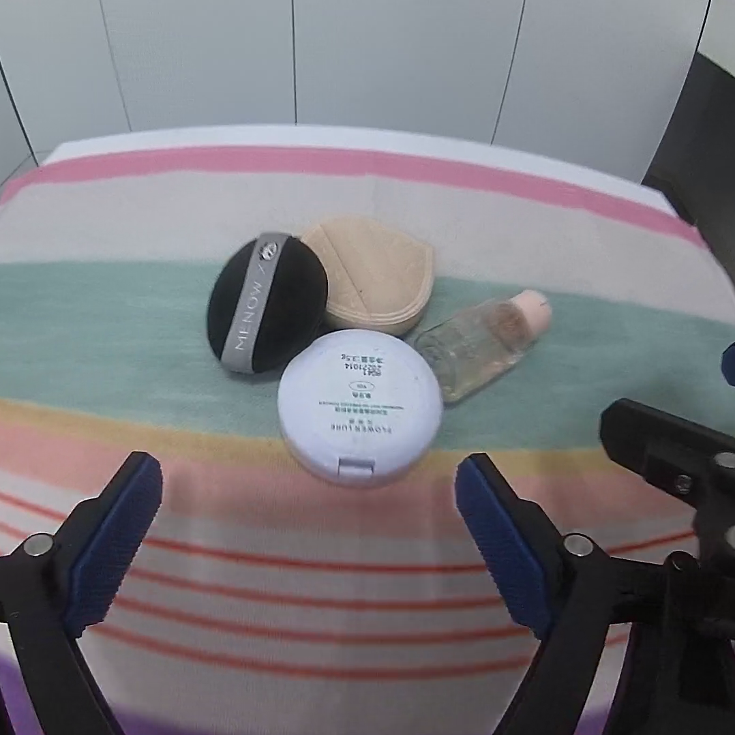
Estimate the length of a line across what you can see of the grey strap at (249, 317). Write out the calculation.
Actual span: about 5.5 cm
Edges: (235, 371), (273, 233)
Apparent span = sqrt((273 - 235)^2 + (371 - 233)^2) = 143 px
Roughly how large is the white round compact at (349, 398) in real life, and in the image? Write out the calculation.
Actual span: about 5.4 cm
Edges: (302, 351), (414, 462)
Apparent span = sqrt((414 - 302)^2 + (462 - 351)^2) = 158 px
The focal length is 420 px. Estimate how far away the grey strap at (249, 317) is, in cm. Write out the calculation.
Distance from the camera = focal length * actual span / apparent span = 420 * 5.5 / 143 = 16.2 cm
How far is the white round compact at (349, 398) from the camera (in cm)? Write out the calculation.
Distance from the camera = focal length * actual span / apparent span = 420 * 5.4 / 158 = 14.4 cm
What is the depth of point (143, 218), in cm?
21.7
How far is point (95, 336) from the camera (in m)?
0.17
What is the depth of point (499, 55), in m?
0.65
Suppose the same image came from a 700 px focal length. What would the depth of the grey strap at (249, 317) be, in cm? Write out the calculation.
Distance from the camera = focal length * actual span / apparent span = 700 * 5.5 / 143 = 26.9 cm
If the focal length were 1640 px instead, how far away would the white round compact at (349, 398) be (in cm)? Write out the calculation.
Distance from the camera = focal length * actual span / apparent span = 1640 * 5.4 / 158 = 56.1 cm
